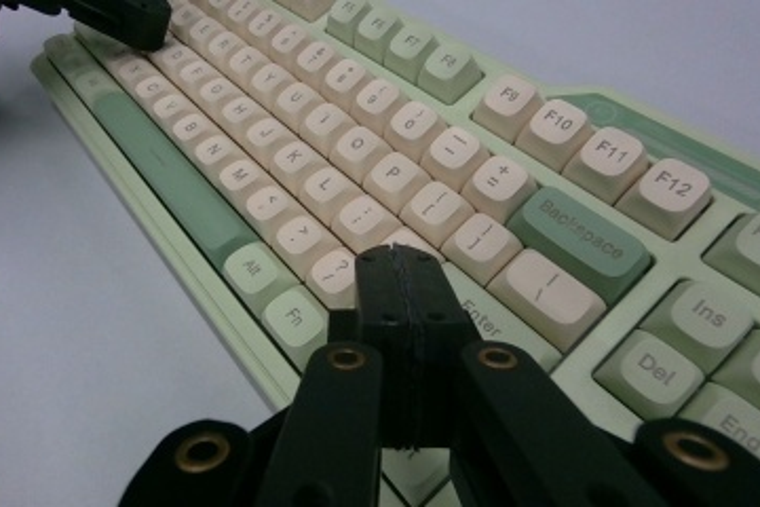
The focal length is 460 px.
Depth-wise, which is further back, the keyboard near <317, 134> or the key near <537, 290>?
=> the keyboard
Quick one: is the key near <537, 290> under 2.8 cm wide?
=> yes
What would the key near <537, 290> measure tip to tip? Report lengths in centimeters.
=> ~2.6 cm
